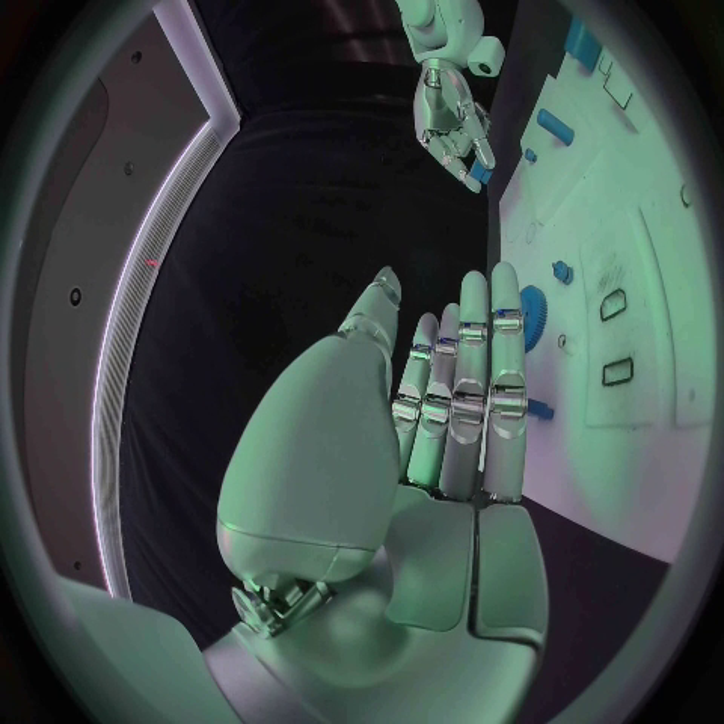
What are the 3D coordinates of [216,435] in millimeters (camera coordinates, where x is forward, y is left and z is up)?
(692, 621, -241)

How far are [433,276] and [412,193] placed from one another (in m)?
0.314

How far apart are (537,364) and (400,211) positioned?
68.8cm

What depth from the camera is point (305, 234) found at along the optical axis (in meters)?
0.722

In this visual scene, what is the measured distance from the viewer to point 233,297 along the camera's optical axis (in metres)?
0.745

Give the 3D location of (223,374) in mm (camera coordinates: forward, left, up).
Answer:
(711, 578, -40)

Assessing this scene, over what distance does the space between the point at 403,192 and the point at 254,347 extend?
0.752m

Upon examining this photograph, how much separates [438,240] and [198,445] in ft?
3.921

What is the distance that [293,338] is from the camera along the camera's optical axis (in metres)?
0.673

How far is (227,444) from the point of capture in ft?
2.230

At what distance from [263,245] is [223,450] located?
0.704 m

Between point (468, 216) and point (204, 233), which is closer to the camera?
point (468, 216)

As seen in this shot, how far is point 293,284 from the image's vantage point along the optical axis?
69.9cm

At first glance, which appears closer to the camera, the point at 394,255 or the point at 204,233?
the point at 394,255

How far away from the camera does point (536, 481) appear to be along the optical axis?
0.130 m

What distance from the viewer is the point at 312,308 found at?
26.52 inches

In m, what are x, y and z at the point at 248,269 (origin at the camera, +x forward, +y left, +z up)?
(0.750, 0.503, 0.318)

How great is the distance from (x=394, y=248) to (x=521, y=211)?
47.9 cm

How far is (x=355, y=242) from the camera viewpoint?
2.243 ft

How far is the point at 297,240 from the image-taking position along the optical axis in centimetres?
72.3
